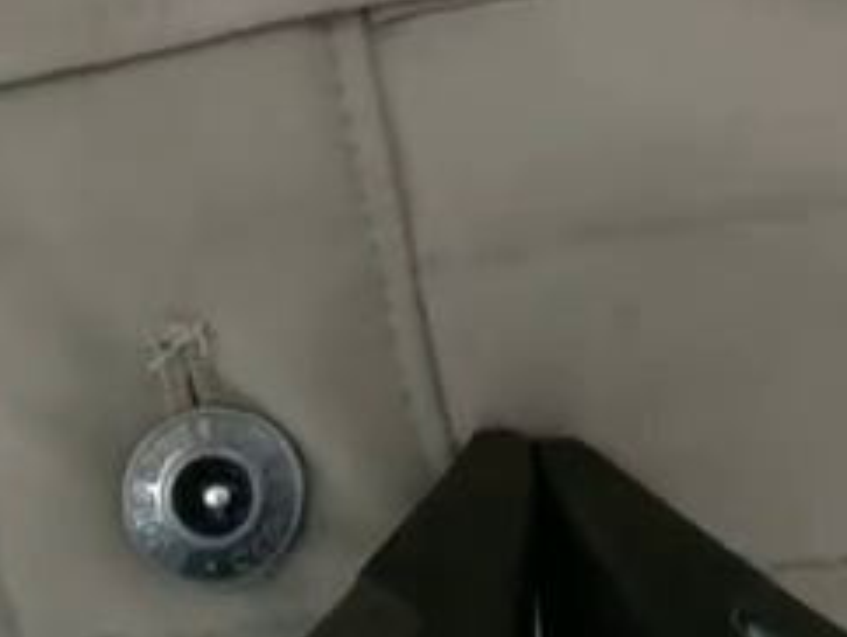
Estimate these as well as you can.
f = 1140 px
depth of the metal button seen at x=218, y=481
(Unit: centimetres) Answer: 11 centimetres
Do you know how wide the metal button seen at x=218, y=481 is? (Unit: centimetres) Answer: 2 centimetres
